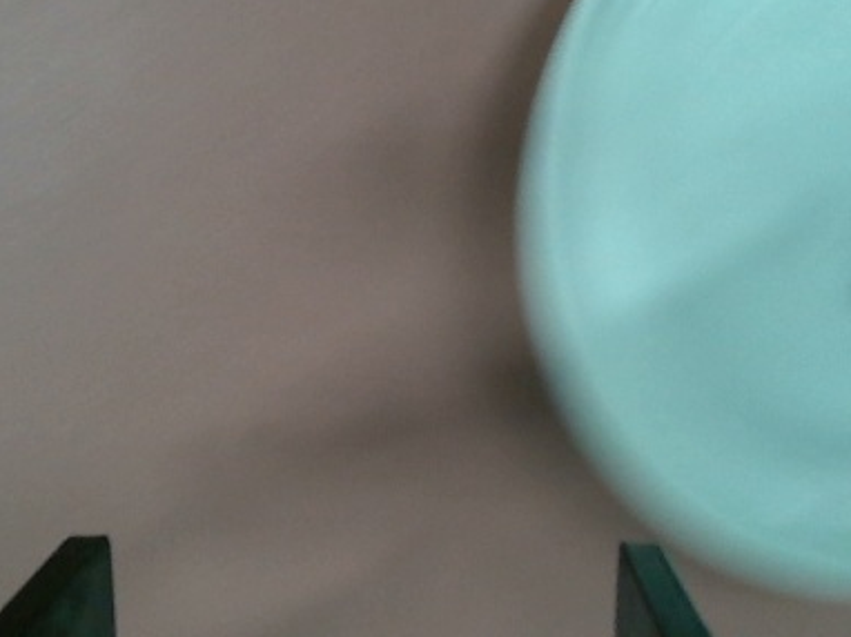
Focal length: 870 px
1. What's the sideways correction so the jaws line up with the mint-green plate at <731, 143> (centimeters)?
right 8.5
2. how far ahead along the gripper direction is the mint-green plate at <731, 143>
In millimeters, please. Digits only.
54
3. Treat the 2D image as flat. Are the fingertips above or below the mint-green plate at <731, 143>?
below
